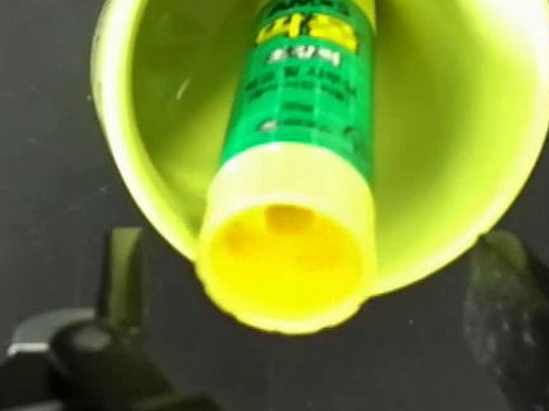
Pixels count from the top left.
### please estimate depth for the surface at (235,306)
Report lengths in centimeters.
16.3 centimeters

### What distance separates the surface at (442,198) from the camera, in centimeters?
19.7 centimeters

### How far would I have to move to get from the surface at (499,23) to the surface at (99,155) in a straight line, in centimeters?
12.0 centimeters

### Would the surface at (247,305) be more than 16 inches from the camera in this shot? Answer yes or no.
no

